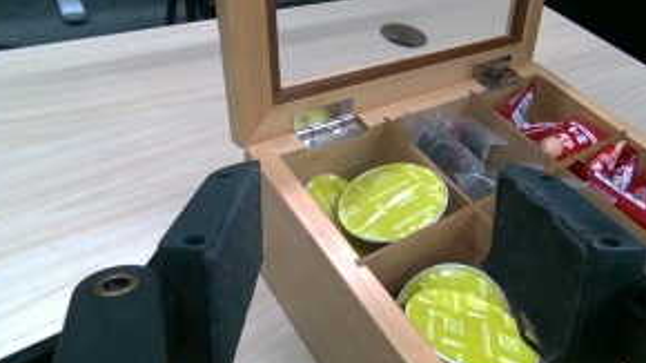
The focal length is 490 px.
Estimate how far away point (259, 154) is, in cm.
22.8
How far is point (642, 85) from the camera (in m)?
0.507
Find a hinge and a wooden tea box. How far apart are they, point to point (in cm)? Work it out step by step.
Hinge: pixel (326, 125), depth ≈ 25.2 cm
Wooden tea box: pixel (346, 67), depth ≈ 26.1 cm
Gap in the image plane ≈ 3.4 cm
Depth gap = 26.1 - 25.2 = 0.9 cm
Distance = √(gap in the image plane² + depth gap²) = √(3.4² + 0.9²) = 3.5 cm
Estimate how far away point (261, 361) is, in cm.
23.4
